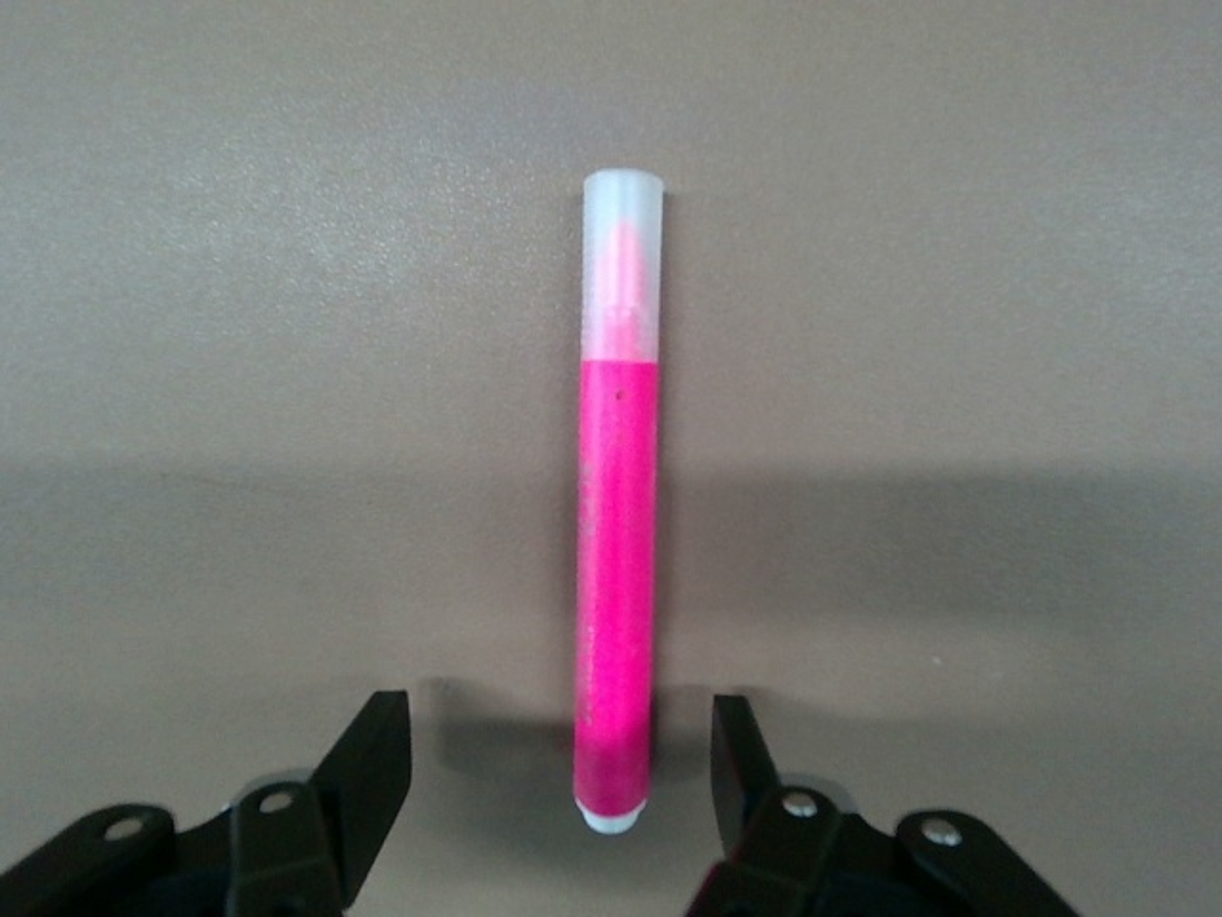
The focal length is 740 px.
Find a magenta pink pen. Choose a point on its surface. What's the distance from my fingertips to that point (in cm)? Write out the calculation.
Where the fingertips would meet: pixel (567, 730), depth: about 16.4 cm
Magenta pink pen: pixel (617, 449), depth: about 14.2 cm
Forward = object depth - fingertip depth = 14.2 - 16.4 = -2.2 cm
Right of the fingertips: about 1.1 cm
Down from the fingertips: about -6.2 cm
Straight-line distance = sqrt(forward^2 + right^2 + down^2) = sqrt((-2.2)^2 + 1.1^2 + (-6.2)^2) = 6.7 cm
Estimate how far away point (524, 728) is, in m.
0.162
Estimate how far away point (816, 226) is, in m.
0.147
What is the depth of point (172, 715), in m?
0.168
